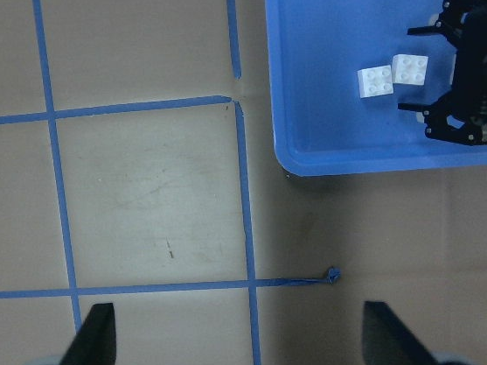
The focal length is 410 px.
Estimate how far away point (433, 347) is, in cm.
51.8
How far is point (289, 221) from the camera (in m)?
0.513
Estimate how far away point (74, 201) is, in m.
0.536
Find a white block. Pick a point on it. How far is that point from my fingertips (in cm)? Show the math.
Where the fingertips would meet: at (240, 306), depth: about 16.0 cm
White block: at (375, 80), depth: about 46.2 cm
Ahead = object depth - fingertip depth = 46.2 - 16.0 = 30.2 cm
Right of the fingertips: about 17.7 cm
Down from the fingertips: about -15.0 cm
Distance = sqrt(ahead^2 + right^2 + down^2) = sqrt(30.2^2 + 17.7^2 + (-15.0)^2) = 38.1 cm
